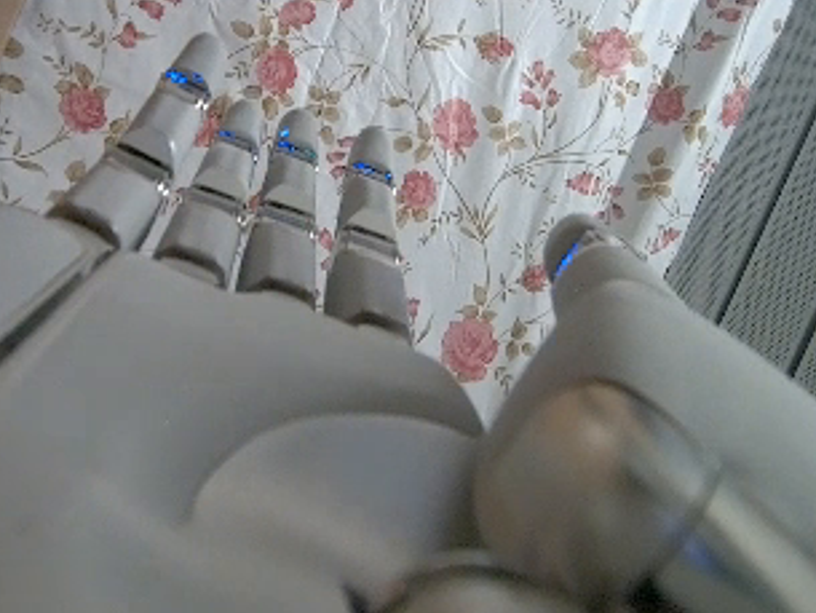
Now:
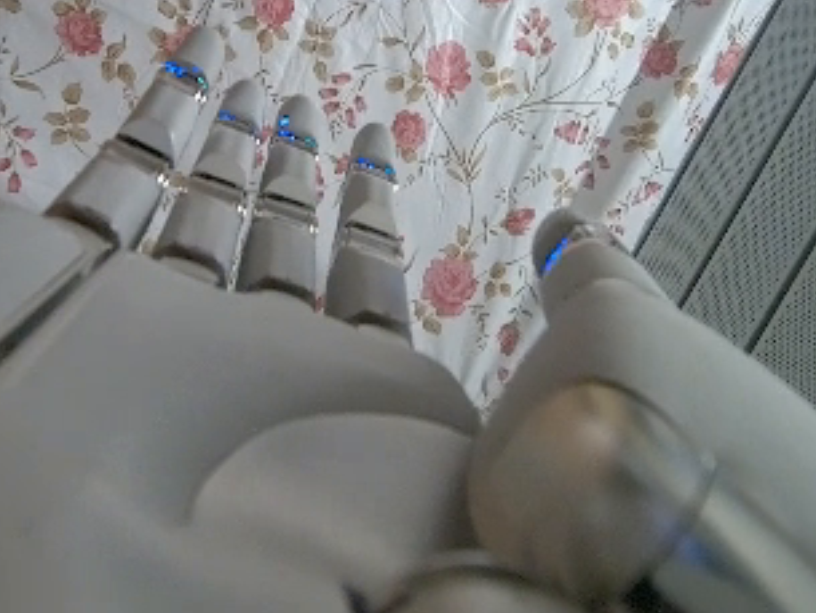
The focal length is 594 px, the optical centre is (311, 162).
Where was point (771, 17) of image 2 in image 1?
[771, 59]
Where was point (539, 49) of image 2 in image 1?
[544, 102]
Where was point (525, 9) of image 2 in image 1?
[528, 62]
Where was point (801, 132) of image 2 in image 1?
[809, 167]
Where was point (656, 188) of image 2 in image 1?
[674, 235]
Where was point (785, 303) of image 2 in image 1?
[813, 345]
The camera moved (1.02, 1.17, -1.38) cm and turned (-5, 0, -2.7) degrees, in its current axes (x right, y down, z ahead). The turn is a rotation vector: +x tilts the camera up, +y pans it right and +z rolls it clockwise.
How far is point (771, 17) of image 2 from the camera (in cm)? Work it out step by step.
In image 1: (771, 59)
Lens distortion: small, but non-square pixels can throw off triangulation
Depth ≈ 164.6 cm
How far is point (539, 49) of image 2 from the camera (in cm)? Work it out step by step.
In image 1: (544, 102)
Lens distortion: small, but non-square pixels can throw off triangulation
Depth ≈ 76.0 cm
